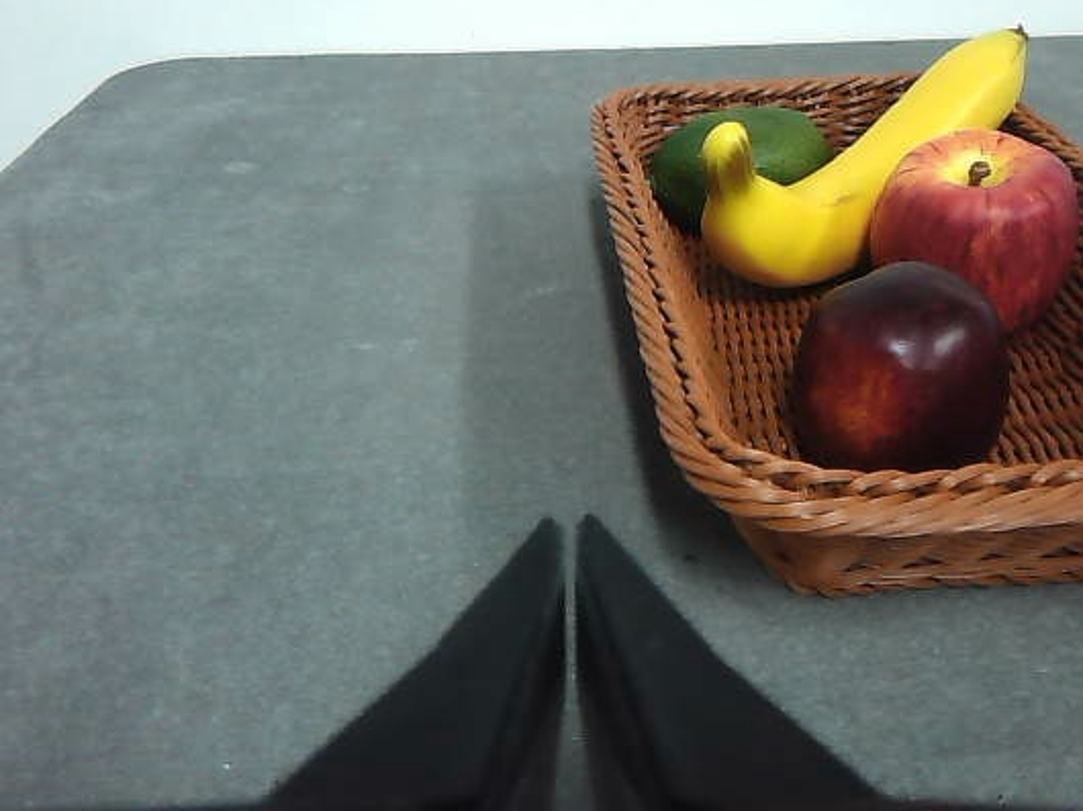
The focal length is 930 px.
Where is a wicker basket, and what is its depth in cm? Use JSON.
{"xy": [924, 501], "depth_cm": 21.0}
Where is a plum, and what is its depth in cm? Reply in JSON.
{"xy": [902, 366], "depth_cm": 26.4}
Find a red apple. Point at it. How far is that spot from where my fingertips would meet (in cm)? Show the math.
Where the fingertips would meet: pixel (578, 544), depth ≈ 12.3 cm
Red apple: pixel (975, 221), depth ≈ 31.2 cm
Forward = object depth − fingertip depth = 31.2 − 12.3 = 18.9 cm
Right of the fingertips ≈ 13.4 cm
Down from the fingertips ≈ -6.3 cm
Distance = √(forward² + right² + down²) = √(18.9² + 13.4² + (-6.3)²) = 24.0 cm
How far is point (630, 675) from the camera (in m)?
0.083
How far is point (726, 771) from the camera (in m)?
0.069
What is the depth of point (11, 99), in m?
0.688
